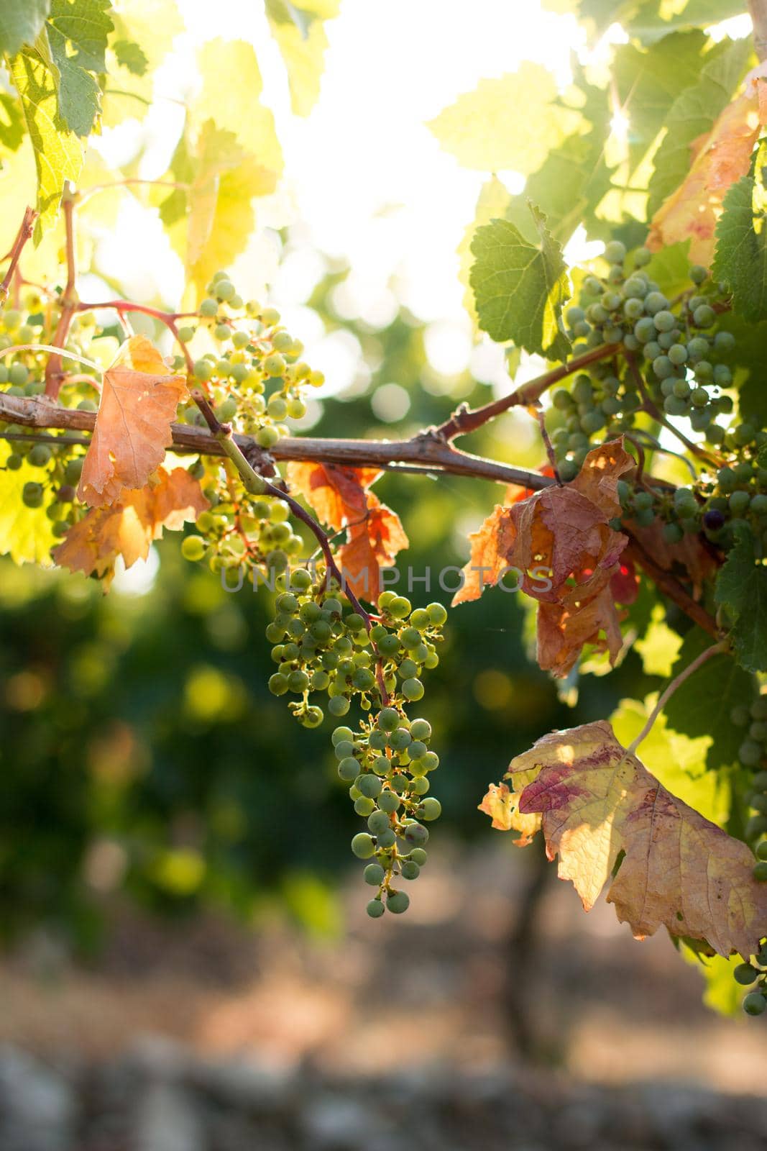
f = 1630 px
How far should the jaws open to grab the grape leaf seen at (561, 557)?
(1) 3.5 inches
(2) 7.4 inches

(1) 3.5 inches

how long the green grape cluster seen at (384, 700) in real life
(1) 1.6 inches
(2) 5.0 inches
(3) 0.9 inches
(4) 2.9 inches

(2) 5.0 inches

